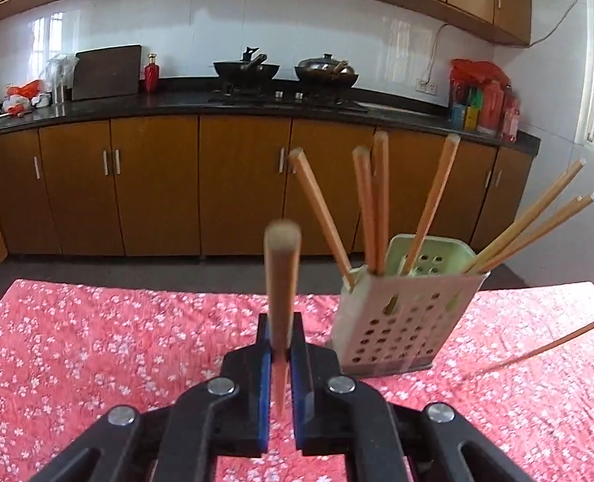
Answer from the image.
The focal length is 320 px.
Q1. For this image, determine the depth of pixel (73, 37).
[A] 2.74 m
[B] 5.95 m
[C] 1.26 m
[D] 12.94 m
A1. C

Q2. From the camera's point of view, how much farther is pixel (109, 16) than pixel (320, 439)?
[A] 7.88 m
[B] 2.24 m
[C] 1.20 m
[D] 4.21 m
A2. C

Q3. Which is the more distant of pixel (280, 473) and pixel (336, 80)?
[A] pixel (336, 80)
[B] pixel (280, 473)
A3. A

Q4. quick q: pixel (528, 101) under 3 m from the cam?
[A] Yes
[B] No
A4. A

